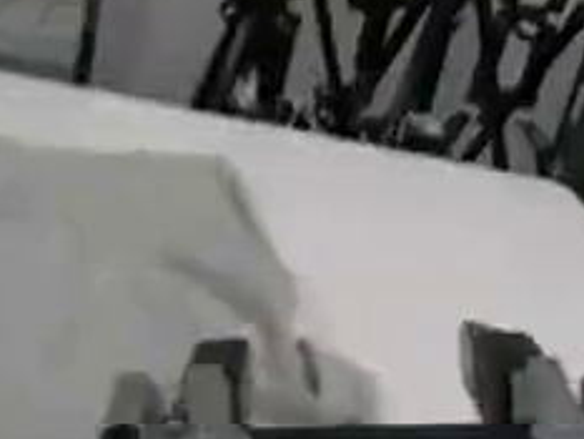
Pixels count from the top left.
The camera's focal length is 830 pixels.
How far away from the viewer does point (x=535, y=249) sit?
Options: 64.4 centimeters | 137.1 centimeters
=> 64.4 centimeters
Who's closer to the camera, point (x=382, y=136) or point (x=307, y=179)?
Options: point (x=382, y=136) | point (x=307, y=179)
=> point (x=307, y=179)
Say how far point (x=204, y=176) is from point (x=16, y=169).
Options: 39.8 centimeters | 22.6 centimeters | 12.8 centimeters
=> 12.8 centimeters
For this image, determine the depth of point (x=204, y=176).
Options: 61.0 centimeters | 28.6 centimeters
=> 61.0 centimeters
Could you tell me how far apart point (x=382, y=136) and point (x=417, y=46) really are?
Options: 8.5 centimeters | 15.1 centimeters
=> 15.1 centimeters
